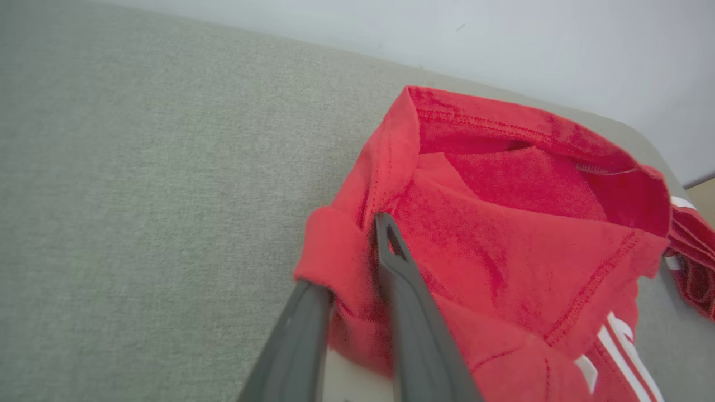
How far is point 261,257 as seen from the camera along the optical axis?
0.535ft

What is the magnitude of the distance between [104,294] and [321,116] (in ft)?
0.59

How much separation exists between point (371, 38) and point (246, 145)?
340mm

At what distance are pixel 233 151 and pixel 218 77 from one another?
0.255 ft

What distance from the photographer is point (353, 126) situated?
9.14 inches

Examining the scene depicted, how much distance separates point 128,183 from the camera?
163mm

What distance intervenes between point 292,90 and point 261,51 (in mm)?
59

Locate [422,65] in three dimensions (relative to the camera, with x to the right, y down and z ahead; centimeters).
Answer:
(12.1, -22.8, 48.5)

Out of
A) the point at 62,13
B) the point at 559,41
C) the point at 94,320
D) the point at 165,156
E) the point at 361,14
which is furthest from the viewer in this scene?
the point at 559,41

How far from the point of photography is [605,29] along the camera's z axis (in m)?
0.44

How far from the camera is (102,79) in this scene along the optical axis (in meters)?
0.19

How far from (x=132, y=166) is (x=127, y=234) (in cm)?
4.5

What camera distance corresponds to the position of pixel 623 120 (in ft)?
2.14

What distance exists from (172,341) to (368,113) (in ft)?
0.69

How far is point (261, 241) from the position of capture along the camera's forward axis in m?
0.17

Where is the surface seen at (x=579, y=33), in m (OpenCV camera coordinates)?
(0.385, -0.271, 0.445)

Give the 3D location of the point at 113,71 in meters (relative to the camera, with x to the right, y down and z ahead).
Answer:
(-0.183, -0.092, 0.201)

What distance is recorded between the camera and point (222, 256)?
0.16 metres

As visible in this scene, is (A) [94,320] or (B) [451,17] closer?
(A) [94,320]

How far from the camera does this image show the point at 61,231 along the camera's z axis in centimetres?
14.3

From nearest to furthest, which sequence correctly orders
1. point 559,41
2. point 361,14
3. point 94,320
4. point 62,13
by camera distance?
point 94,320
point 62,13
point 361,14
point 559,41

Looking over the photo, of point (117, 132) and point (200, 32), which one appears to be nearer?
point (117, 132)
